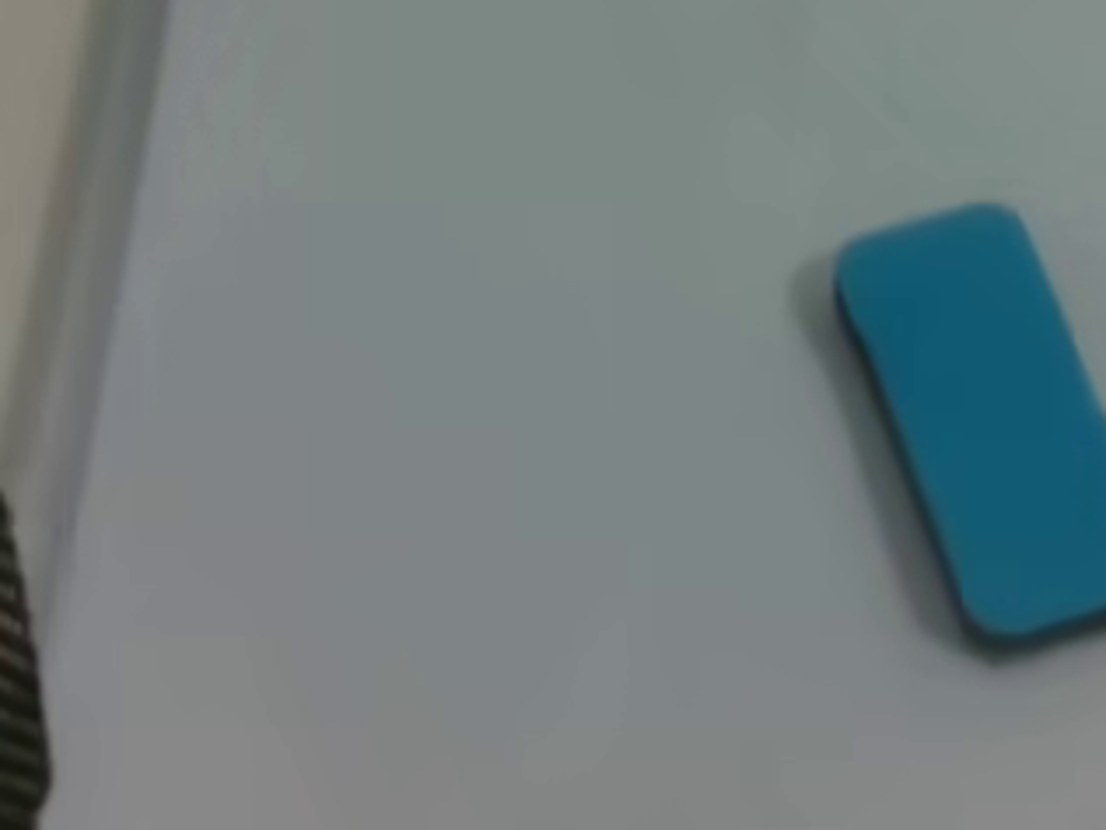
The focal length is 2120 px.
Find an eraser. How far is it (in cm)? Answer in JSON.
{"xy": [999, 425], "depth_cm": 48.7}
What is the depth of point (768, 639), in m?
0.463
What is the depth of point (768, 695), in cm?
45.5
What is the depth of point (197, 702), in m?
0.459
